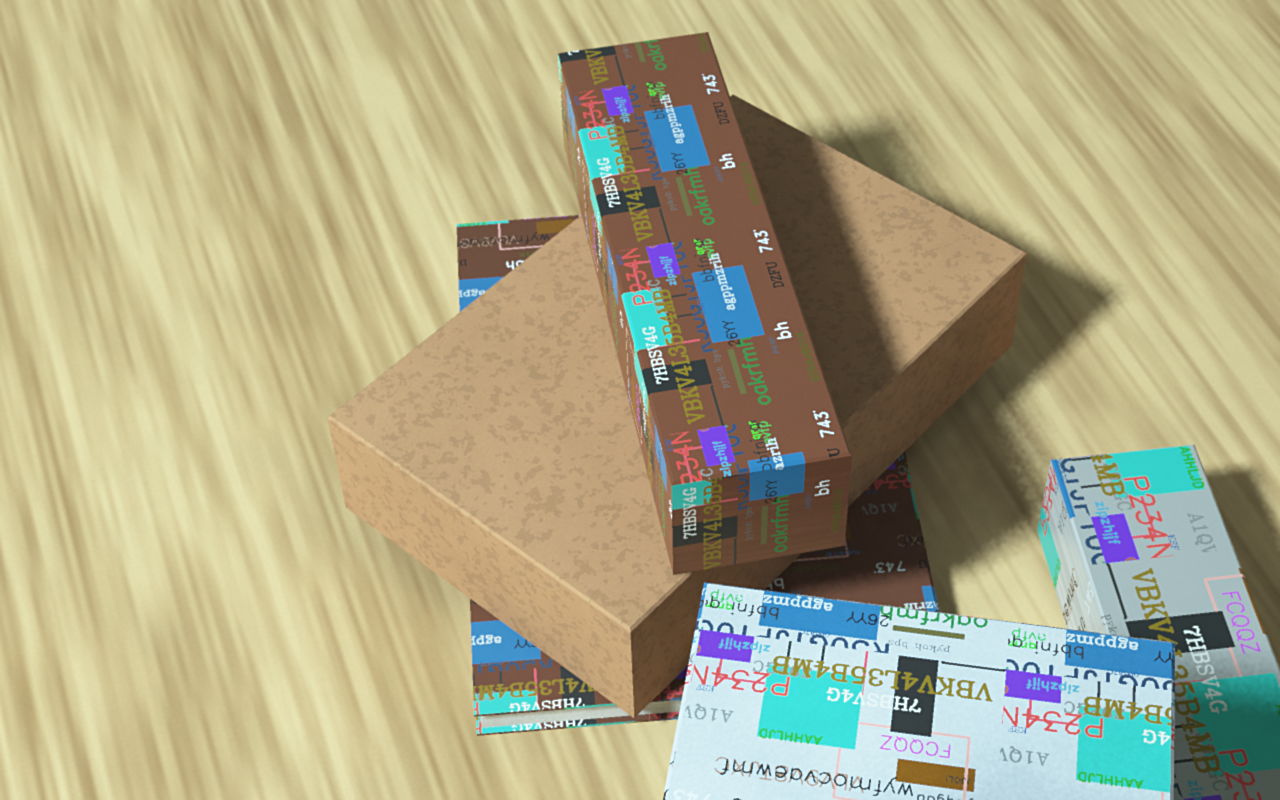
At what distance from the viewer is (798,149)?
69.5 cm

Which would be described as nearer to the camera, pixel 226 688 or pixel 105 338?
pixel 226 688

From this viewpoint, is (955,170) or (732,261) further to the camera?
(955,170)

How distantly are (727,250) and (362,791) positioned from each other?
186mm

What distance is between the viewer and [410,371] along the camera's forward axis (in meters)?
0.634

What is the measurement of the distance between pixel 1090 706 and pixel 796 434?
6.01 inches

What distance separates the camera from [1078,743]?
16.60 inches

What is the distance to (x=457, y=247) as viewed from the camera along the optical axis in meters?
0.732

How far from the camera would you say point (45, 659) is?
636mm

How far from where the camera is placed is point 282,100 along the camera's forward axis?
0.802 meters

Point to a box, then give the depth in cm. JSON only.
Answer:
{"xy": [554, 436], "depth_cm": 61.6}

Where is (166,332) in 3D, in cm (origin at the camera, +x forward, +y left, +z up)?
(72.4, 16.2, 2.3)

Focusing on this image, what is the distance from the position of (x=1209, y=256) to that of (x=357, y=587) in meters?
0.316

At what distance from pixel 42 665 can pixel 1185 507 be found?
0.342 metres

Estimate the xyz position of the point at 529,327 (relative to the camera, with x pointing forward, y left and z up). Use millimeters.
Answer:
(645, 34, 22)

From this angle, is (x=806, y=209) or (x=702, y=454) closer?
(x=702, y=454)

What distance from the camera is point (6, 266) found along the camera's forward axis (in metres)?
0.746

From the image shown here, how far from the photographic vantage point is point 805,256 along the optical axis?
0.663 m
